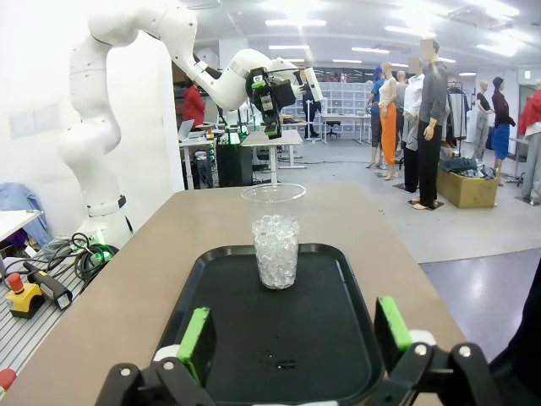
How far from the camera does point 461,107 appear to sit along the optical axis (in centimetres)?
341.3

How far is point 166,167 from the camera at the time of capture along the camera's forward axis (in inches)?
73.21

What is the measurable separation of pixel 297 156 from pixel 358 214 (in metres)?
4.76

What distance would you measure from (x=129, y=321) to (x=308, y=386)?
0.26 m

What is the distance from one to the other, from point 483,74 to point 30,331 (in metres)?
7.48

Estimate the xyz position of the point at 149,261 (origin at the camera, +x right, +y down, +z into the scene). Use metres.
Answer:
(-0.219, 0.093, 0.552)

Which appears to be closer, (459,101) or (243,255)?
(243,255)

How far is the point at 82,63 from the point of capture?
62.3cm

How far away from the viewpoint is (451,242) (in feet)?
7.61

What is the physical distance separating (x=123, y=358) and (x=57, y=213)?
2266mm

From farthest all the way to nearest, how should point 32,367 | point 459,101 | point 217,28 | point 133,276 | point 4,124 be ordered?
point 217,28 → point 459,101 → point 4,124 → point 133,276 → point 32,367

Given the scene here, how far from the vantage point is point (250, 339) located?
1.141 ft

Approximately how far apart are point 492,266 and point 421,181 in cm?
134.5

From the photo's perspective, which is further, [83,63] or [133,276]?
[83,63]

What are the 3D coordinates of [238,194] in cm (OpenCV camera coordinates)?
(-7.7, -5.5, 90.7)

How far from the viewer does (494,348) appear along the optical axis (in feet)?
3.90

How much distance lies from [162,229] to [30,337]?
40.7cm

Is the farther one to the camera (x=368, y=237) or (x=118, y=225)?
(x=118, y=225)

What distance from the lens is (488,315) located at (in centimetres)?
143.2

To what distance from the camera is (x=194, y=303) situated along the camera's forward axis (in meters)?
0.42

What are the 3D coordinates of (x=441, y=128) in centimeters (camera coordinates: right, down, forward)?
(177.3, -84.8, 266.9)

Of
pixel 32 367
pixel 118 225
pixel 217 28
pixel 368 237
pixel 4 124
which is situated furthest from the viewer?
pixel 217 28

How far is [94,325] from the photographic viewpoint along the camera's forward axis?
377mm
